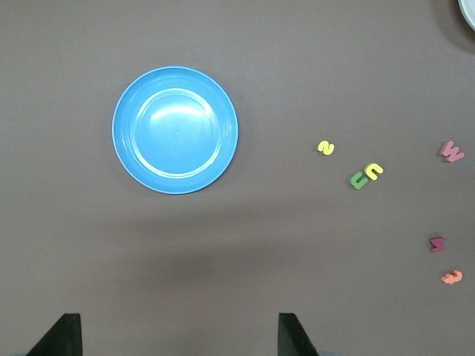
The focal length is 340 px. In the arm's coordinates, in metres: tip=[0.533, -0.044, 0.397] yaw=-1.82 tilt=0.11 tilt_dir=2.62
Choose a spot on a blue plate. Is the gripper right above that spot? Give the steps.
Blue plate: at (175, 119)
Going straight down, the gripper lands at: (202, 187)
Gap right in the image ~ -0.042 m
Gap up in the image ~ 0.108 m
Image right, in the arm's axes = (cos(yaw), sin(yaw)) = (cos(-1.82), sin(-1.82)) = (-0.247, -0.969)
Image up, in the arm's axes = (-sin(yaw), cos(yaw)) = (0.969, -0.247)
Move = gap right * image right + gap up * image up = -0.042 * (-0.247, -0.969) + 0.108 * (0.969, -0.247) = (0.115, 0.014) m
New position = tip + move = (0.533, -0.044) + (0.115, 0.014) = (0.648, -0.030) m
Length of the move = sqrt(0.115**2 + 0.014**2) = 0.116 m
Lined up (within 0.02 m)? 0.116 >= 0.02, so no
